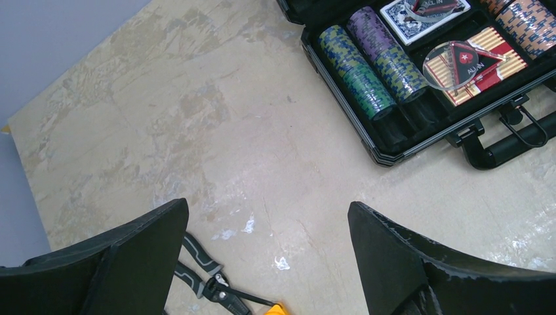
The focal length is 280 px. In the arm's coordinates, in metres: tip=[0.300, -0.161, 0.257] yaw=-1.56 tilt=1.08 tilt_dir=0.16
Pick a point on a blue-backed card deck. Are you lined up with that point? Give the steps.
Blue-backed card deck: pixel (410, 29)
Where the gripper would land if lowered vertically: (322, 217)
Error right in the picture ≈ 0.126 m
Error up in the picture ≈ 0.242 m
Picture right, in the arm's axes = (cos(yaw), sin(yaw)) = (cos(-1.56), sin(-1.56)) = (0.011, -1.000)
Picture up, in the arm's axes = (-sin(yaw), cos(yaw)) = (1.000, 0.011)
Move = error right × picture right + error up × picture up = 0.126 × (0.011, -1.000) + 0.242 × (1.000, 0.011) = (0.243, -0.123) m
Goal = tip + move = (0.300, -0.161) + (0.243, -0.123) = (0.543, -0.284) m
Length of the move = √(0.243² + (-0.123)²) = 0.272 m
Lined up (within 0.02 m)? 0.272 ≥ 0.02, so no
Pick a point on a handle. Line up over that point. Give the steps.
Handle: pixel (205, 262)
Where the gripper would land if lowered vertically: (322, 217)
Error right in the picture ≈ -0.166 m
Error up in the picture ≈ -0.063 m
Picture right, in the arm's axes = (cos(yaw), sin(yaw)) = (cos(-1.56), sin(-1.56)) = (0.011, -1.000)
Picture up, in the arm's axes = (-sin(yaw), cos(yaw)) = (1.000, 0.011)
Move = error right × picture right + error up × picture up = -0.166 × (0.011, -1.000) + (-0.063) × (1.000, 0.011) = (-0.065, 0.165) m
Goal = tip + move = (0.300, -0.161) + (-0.065, 0.165) = (0.235, 0.004) m
Length of the move = √((-0.065)² + 0.165²) = 0.177 m
Lined up before moving (within 0.02 m)? 0.177 ≥ 0.02, so no
